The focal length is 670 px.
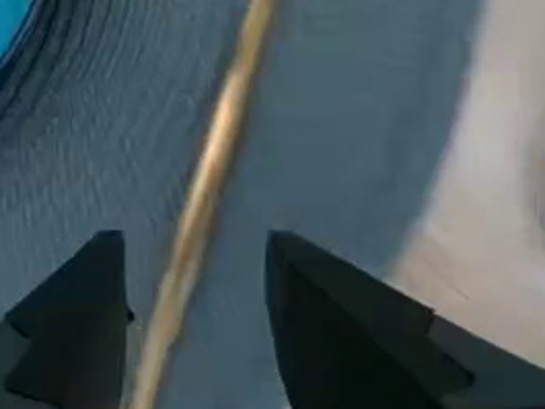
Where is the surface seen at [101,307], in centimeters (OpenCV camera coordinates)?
(-2.0, 1.2, 7.6)

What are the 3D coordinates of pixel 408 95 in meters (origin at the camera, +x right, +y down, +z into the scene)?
(0.033, -0.027, 0.175)

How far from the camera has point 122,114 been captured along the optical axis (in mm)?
180

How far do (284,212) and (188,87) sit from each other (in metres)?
0.042

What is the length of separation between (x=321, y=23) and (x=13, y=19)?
8.3 centimetres

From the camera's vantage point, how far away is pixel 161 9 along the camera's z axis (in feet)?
0.588

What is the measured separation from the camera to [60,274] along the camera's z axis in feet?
0.271

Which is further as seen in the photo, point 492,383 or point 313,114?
point 313,114

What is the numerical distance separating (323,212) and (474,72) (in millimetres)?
50

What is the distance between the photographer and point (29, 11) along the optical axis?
172 millimetres

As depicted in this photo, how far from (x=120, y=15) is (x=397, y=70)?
0.248 feet

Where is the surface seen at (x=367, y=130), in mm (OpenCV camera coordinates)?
(23, -19, 175)

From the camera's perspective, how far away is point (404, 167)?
0.175m

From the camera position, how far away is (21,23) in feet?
0.560

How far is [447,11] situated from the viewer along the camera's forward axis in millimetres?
174

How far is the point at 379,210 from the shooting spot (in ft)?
0.575

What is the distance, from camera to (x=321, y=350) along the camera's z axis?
0.283ft

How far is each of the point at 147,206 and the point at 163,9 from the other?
0.055 metres

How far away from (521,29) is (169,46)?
0.087 meters

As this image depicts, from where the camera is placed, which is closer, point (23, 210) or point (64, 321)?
point (64, 321)

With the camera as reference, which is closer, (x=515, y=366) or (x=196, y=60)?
(x=515, y=366)
